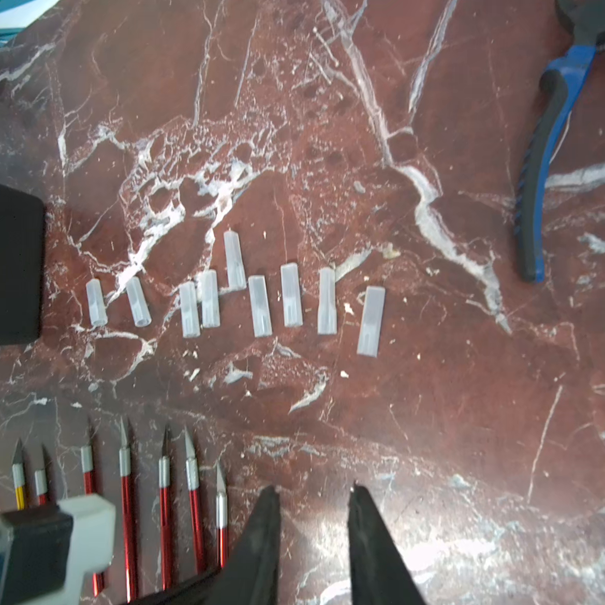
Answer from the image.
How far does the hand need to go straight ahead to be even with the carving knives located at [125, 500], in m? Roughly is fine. 0.13 metres
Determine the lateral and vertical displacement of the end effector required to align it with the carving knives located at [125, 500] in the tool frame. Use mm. 156 millimetres left, 177 millimetres down
